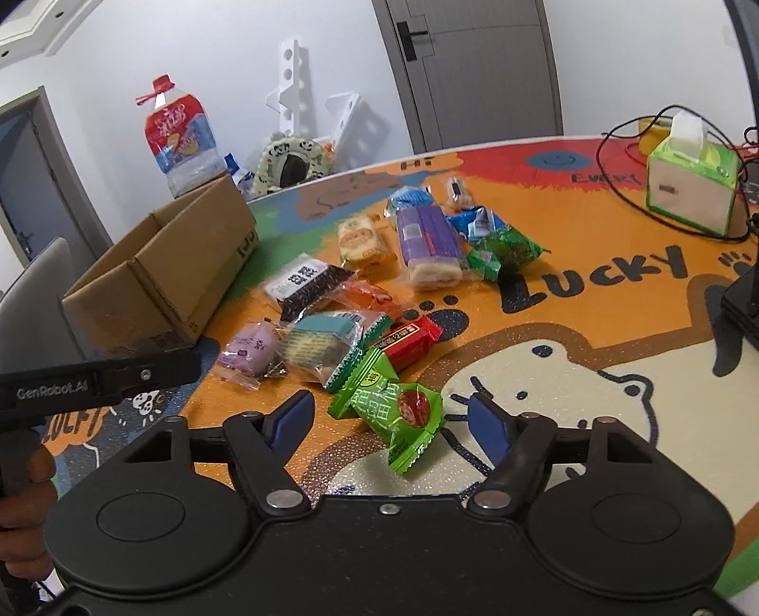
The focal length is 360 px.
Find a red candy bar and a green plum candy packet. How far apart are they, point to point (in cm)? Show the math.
Red candy bar: at (412, 340), depth ≈ 20.9 cm
Green plum candy packet: at (404, 413), depth ≈ 16.8 cm
Gap across the image ≈ 3.3 cm
Depth gap = 20.9 - 16.8 = 4.1 cm
Straight-line distance = √(gap across the image² + depth gap²) = √(3.3² + 4.1²) = 5.3 cm
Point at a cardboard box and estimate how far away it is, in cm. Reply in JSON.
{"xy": [151, 294], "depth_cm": 24.5}
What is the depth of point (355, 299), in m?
0.254
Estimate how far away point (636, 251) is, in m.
0.241
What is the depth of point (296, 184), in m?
1.689
